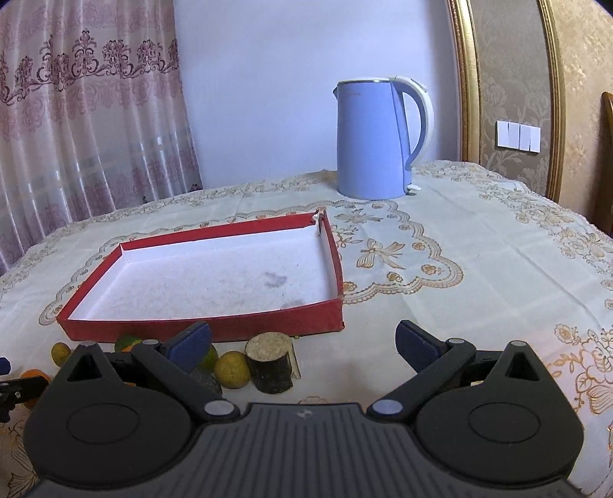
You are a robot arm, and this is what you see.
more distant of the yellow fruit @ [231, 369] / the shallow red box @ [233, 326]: The shallow red box
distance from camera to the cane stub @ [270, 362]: 179 millimeters
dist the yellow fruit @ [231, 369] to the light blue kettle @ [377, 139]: 446 millimeters
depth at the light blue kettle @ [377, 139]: 474 millimeters
